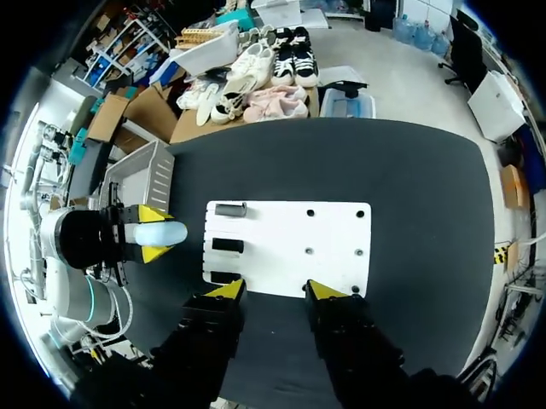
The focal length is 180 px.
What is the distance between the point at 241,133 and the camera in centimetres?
35.7

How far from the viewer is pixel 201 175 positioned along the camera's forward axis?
0.37 m

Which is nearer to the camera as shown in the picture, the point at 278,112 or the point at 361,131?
the point at 361,131

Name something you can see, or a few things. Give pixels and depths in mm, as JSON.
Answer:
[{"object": "board", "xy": [289, 246], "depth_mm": 288}, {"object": "case", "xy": [160, 234], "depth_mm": 141}, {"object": "box", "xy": [141, 174], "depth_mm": 439}]

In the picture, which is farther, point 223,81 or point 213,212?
point 223,81

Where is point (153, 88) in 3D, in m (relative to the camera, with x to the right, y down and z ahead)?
(-0.927, -0.945, 0.855)

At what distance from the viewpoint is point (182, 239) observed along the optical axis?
0.513 feet

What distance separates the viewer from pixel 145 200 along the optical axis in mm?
300

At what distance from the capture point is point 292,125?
1.081 ft

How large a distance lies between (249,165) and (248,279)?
0.700 feet

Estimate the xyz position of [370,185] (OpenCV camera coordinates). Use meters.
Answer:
(0.161, -0.049, 0.276)

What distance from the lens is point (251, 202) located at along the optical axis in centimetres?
31.8

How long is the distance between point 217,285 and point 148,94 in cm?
148.2

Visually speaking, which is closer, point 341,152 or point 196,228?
point 341,152

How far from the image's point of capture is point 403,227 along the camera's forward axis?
0.824ft

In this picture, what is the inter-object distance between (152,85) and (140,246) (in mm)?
1478

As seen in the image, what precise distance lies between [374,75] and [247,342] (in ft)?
6.32

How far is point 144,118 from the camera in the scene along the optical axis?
3.420 feet
